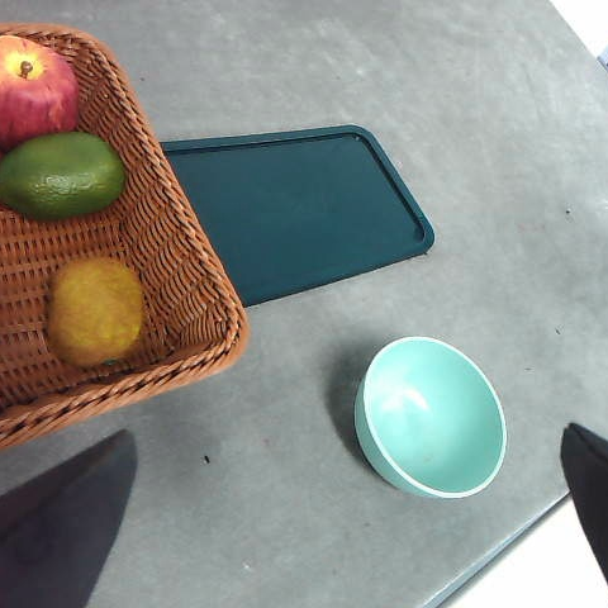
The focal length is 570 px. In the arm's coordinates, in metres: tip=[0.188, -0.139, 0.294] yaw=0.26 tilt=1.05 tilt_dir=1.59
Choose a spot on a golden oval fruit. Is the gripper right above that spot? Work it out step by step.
Golden oval fruit: at (95, 310)
Spot straight below the gripper: below the image
Gap right in the image ≈ -0.079 m
Gap up in the image ≈ 0.150 m
Image right, in the arm's axes = (cos(yaw), sin(yaw)) = (cos(0.26), sin(0.26)) = (0.966, 0.257)
Image up, in the arm's axes = (-sin(yaw), cos(yaw)) = (-0.257, 0.966)
Move = gap right × image right + gap up × image up = -0.079 × (0.966, 0.257) + 0.150 × (-0.257, 0.966) = (-0.115, 0.125) m
New position = tip + move = (0.188, -0.139) + (-0.115, 0.125) = (0.073, -0.014) m
Length of the move = √((-0.115)² + 0.125²) = 0.170 m
Lined up (within 0.02 m)? 0.170 ≥ 0.02, so no
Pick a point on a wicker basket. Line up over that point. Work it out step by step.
Wicker basket: at (184, 272)
Spot straight below the gripper: below the image
Gap right in the image ≈ -0.035 m
Gap up in the image ≈ 0.202 m
Image right, in the arm's axes = (cos(yaw), sin(yaw)) = (cos(0.26), sin(0.26)) = (0.966, 0.257)
Image up, in the arm's axes = (-sin(yaw), cos(yaw)) = (-0.257, 0.966)
Move = gap right × image right + gap up × image up = -0.035 × (0.966, 0.257) + 0.202 × (-0.257, 0.966) = (-0.086, 0.186) m
New position = tip + move = (0.188, -0.139) + (-0.086, 0.186) = (0.102, 0.047) m
Length of the move = √((-0.086)² + 0.186²) = 0.205 m
Lined up before the move (within 0.02 m)? 0.205 ≥ 0.02, so no
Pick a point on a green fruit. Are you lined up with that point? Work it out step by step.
Green fruit: at (58, 174)
Spot straight below the gripper: below the image
Gap right in the image ≈ -0.124 m
Gap up in the image ≈ 0.240 m
Image right, in the arm's axes = (cos(yaw), sin(yaw)) = (cos(0.26), sin(0.26)) = (0.966, 0.257)
Image up, in the arm's axes = (-sin(yaw), cos(yaw)) = (-0.257, 0.966)
Move = gap right × image right + gap up × image up = -0.124 × (0.966, 0.257) + 0.240 × (-0.257, 0.966) = (-0.181, 0.200) m
New position = tip + move = (0.188, -0.139) + (-0.181, 0.200) = (0.007, 0.061) m
Length of the move = √((-0.181)² + 0.200²) = 0.270 m
Lined up (within 0.02 m)? 0.270 ≥ 0.02, so no
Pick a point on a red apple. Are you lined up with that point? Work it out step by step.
Red apple: at (20, 88)
Spot straight below the gripper: below the image
Gap right in the image ≈ -0.159 m
Gap up in the image ≈ 0.282 m
Image right, in the arm's axes = (cos(yaw), sin(yaw)) = (cos(0.26), sin(0.26)) = (0.966, 0.257)
Image up, in the arm's axes = (-sin(yaw), cos(yaw)) = (-0.257, 0.966)
Move = gap right × image right + gap up × image up = -0.159 × (0.966, 0.257) + 0.282 × (-0.257, 0.966) = (-0.226, 0.232) m
New position = tip + move = (0.188, -0.139) + (-0.226, 0.232) = (-0.038, 0.093) m
Length of the move = √((-0.226)² + 0.232²) = 0.324 m
Lined up (within 0.02 m)? 0.324 ≥ 0.02, so no
